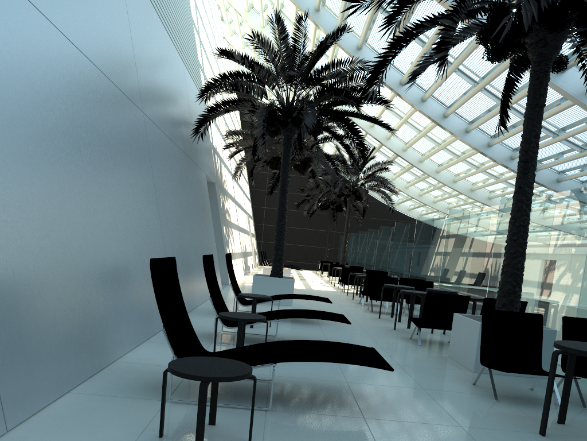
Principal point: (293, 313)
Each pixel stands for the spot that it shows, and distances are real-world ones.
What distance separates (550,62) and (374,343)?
14.6 feet

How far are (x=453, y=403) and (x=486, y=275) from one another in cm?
634

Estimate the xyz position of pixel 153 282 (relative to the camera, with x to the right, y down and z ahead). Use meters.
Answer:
(-1.10, -0.25, 3.95)

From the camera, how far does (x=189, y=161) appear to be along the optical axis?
1147 cm

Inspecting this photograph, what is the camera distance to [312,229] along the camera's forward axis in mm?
36676

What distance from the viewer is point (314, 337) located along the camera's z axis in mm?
7855

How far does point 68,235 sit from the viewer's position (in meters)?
4.46

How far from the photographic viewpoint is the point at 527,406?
502 centimetres

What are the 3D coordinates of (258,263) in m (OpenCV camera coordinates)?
(-2.49, -3.55, 35.30)

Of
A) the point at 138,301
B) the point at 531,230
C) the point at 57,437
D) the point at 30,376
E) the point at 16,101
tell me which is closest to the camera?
the point at 57,437

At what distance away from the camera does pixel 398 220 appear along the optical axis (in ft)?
121

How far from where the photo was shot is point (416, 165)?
23873 mm

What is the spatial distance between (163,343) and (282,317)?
1581 mm

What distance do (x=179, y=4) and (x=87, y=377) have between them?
12153mm

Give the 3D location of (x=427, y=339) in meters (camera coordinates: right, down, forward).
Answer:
(2.36, 0.46, 8.81)

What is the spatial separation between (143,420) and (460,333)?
483 centimetres

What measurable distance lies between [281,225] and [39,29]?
812cm

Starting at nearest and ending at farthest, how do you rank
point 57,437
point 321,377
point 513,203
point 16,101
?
point 57,437
point 16,101
point 321,377
point 513,203

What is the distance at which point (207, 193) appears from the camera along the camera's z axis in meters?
13.9

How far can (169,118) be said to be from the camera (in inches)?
386

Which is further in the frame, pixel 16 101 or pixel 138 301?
pixel 138 301

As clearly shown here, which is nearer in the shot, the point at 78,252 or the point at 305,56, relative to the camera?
the point at 78,252

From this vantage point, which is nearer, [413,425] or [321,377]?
[413,425]
